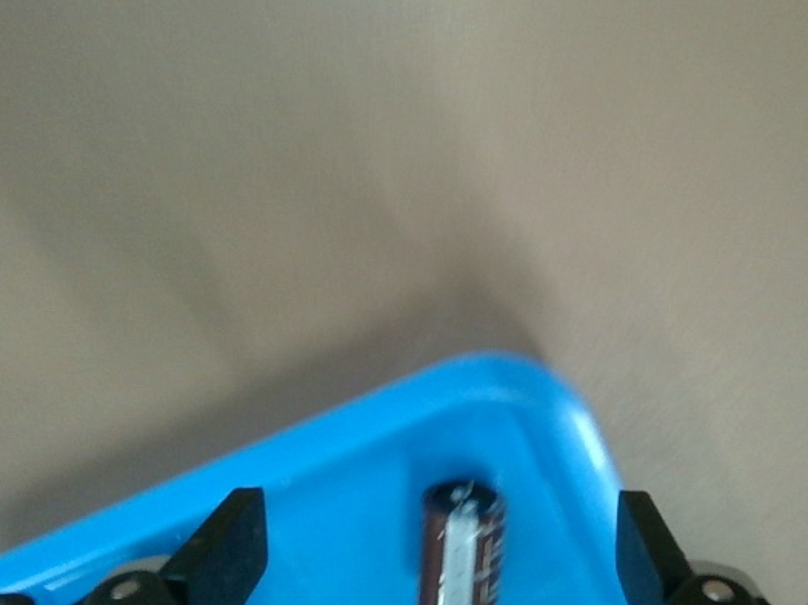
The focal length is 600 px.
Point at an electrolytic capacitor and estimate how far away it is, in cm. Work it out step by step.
Position in the image: (462, 510)
Edge pixels: (422, 560), (499, 563)
Apparent size = sqrt((499 - 422)**2 + (563 - 560)**2) = 77 px
Physical size ~ 2.8 cm
Depth = focal length * physical size / apparent size = 600 * 2.8 / 77 = 21.8 cm
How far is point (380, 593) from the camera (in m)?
0.228
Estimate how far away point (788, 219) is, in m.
0.211
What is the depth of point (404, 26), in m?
0.200
